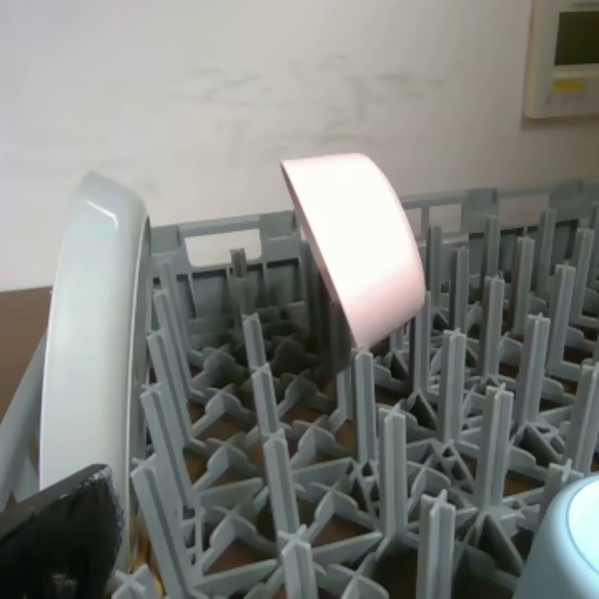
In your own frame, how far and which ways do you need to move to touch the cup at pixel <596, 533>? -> 7.1 cm to the right / 6.9 cm down / 5.4 cm forward
